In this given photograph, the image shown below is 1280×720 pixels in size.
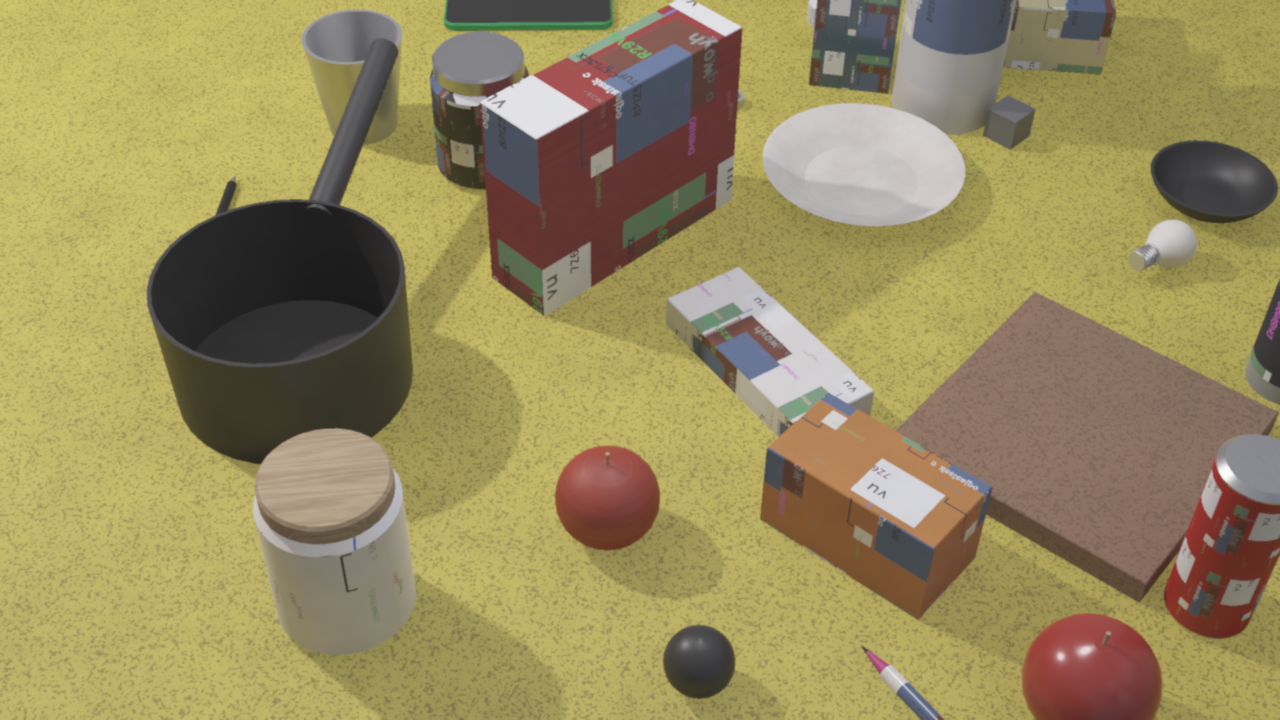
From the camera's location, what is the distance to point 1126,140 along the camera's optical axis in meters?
1.356

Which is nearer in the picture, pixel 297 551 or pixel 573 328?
pixel 297 551

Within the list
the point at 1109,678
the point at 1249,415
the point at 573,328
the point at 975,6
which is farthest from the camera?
the point at 975,6

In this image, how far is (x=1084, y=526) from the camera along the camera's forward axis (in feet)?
3.359

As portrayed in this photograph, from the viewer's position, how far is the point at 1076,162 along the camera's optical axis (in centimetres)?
133.3

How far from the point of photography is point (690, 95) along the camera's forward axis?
1175mm

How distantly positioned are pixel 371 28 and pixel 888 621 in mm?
669

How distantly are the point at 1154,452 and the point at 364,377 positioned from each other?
20.74 inches

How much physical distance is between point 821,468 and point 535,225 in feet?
0.934

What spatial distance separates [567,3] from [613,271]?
37.4 cm

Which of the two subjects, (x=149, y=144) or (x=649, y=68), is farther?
(x=149, y=144)

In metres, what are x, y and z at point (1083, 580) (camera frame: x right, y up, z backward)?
(0.281, -0.140, -1.018)

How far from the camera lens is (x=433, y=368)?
1.148m

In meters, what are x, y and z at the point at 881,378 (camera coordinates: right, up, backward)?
(0.172, -0.013, -1.147)

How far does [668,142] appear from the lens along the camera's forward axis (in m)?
1.186

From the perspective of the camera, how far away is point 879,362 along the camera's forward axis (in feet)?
3.801

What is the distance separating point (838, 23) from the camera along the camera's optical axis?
1360mm
